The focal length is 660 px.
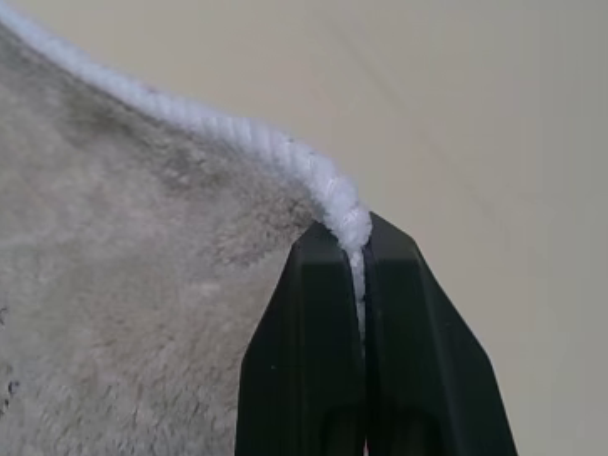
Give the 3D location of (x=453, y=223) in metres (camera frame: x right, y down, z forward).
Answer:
(0.083, -0.003, 0.368)

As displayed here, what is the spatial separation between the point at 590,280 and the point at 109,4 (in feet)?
1.025

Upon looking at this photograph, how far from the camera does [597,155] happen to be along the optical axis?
436 millimetres

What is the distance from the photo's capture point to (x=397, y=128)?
37.1cm

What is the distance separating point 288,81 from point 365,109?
47 millimetres

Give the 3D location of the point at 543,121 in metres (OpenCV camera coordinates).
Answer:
(0.155, -0.069, 0.425)

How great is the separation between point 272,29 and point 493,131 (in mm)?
149

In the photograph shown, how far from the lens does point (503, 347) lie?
0.356 metres

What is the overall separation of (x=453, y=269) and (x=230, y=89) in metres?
0.152

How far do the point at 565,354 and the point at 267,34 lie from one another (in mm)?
242

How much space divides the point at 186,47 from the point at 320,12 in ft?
0.287

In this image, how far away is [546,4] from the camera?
0.469 metres

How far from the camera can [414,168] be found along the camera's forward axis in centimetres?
36.7

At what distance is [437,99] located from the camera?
0.391 m

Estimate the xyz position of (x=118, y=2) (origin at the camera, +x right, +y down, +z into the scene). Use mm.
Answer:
(-94, -114, 328)

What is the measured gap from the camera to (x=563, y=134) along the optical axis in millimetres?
429

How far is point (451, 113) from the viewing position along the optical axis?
0.392 metres

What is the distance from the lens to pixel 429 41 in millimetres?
404
